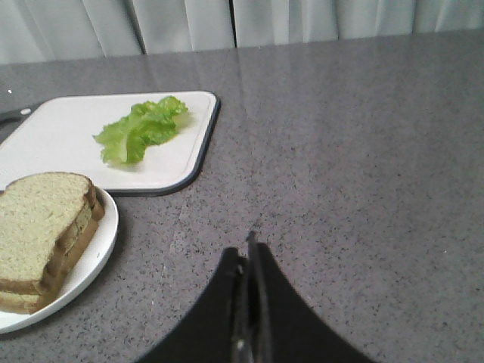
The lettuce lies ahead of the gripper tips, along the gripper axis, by 395 millimetres.
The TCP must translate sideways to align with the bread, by 195 millimetres to the left.
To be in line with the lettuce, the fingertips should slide 139 millimetres to the left.
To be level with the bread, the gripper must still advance 214 millimetres.
